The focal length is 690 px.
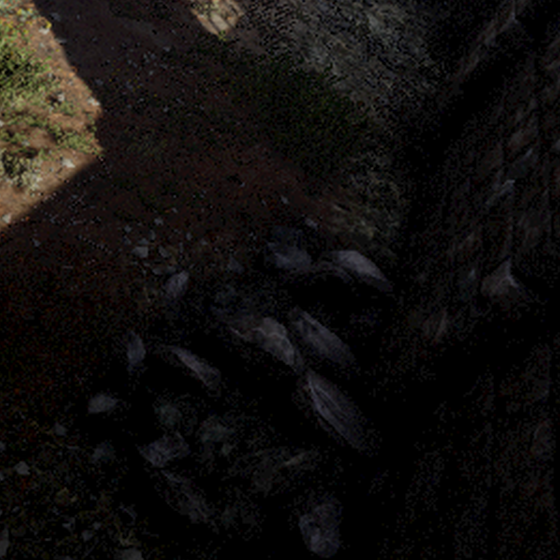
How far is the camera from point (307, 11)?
1165cm

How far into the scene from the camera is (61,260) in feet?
19.2

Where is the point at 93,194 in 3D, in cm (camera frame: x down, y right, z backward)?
(-82, -183, -656)

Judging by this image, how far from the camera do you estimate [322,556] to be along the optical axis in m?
4.63

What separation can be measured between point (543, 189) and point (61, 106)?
4749 mm

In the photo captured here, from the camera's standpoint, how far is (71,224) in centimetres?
618

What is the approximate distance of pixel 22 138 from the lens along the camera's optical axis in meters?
6.57

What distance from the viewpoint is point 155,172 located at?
705cm

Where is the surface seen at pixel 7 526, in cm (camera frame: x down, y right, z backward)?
(160, -177, -426)

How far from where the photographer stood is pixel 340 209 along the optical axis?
843cm

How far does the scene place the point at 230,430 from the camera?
17.2ft

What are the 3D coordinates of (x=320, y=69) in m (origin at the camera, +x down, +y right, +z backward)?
(-3.15, 0.57, -10.53)

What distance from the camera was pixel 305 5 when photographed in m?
11.8
